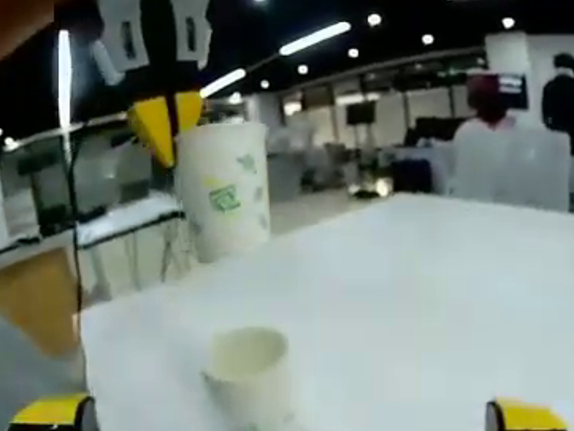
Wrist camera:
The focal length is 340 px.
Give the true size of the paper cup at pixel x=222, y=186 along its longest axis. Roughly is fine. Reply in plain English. Looks like 85 millimetres.
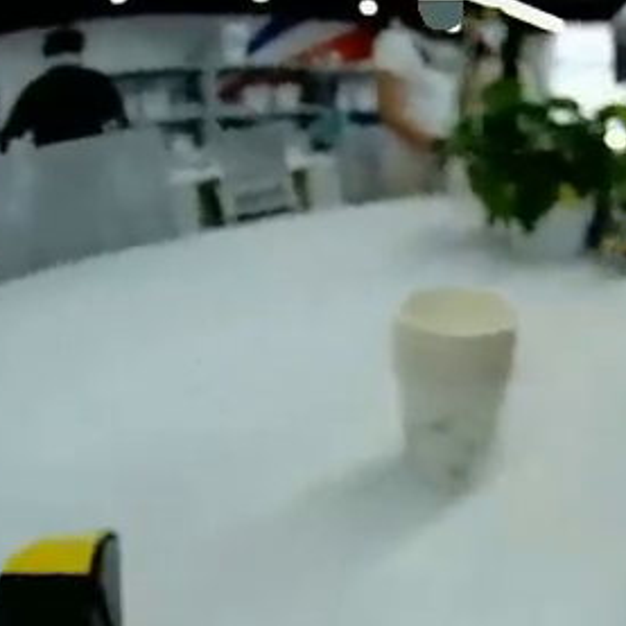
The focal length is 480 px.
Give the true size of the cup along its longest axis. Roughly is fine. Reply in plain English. Looks like 127 millimetres.
